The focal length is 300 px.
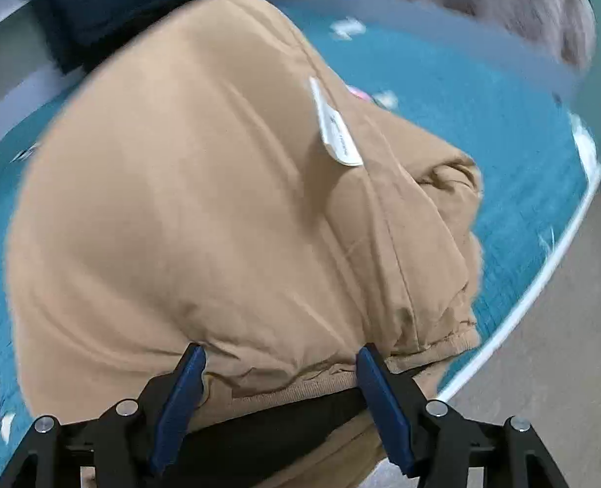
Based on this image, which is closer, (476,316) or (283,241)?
(283,241)

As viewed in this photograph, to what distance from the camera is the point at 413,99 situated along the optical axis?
0.323m

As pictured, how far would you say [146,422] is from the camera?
6.3 centimetres

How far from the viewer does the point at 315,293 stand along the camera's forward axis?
119 mm

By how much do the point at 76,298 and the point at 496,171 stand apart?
329 millimetres

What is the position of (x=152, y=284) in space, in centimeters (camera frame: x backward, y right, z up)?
(-10.9, -5.8, -1.5)

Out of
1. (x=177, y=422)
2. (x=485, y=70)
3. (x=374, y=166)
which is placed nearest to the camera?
(x=177, y=422)

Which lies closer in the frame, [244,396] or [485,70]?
[244,396]

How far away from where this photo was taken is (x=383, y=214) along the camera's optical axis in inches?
4.77

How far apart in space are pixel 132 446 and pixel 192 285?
65 mm

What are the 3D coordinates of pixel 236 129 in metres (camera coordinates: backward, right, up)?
(-0.132, -0.029, 0.054)

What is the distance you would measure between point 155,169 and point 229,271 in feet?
0.181

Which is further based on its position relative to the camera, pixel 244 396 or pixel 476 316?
pixel 476 316

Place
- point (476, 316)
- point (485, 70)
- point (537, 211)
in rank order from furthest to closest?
point (485, 70), point (537, 211), point (476, 316)

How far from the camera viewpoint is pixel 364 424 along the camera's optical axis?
0.108 metres

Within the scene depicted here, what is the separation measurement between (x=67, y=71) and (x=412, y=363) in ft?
3.115

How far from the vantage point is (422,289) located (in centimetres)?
11.6

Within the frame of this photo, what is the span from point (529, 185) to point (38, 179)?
38.7cm

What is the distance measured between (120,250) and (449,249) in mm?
144

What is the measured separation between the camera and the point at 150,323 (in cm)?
10.9

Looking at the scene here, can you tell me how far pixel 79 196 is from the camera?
114 mm

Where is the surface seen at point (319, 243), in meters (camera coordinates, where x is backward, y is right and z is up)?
(-0.124, 0.008, 0.000)

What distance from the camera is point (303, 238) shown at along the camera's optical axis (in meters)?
0.124
